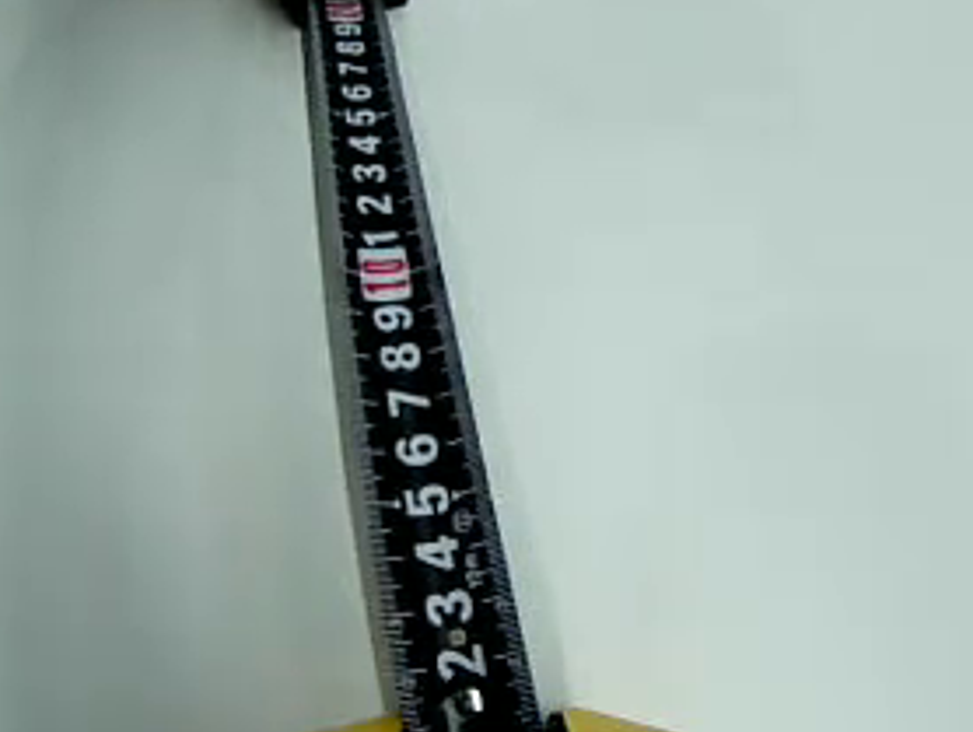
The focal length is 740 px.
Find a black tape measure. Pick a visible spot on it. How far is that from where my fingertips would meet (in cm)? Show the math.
Where the fingertips would meet: at (512, 712), depth ≈ 12.5 cm
Black tape measure: at (435, 576), depth ≈ 12.5 cm
Ahead = object depth - fingertip depth = 12.5 - 12.5 = 0.0 cm
Right of the fingertips ≈ -1.4 cm
Down from the fingertips ≈ -2.7 cm
Straight-line distance = √(ahead² + right² + down²) = √(0.0² + (-1.4)² + (-2.7)²) = 3.0 cm
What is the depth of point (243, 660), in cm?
13.1
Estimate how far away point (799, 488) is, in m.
0.14
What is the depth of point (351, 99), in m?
0.17
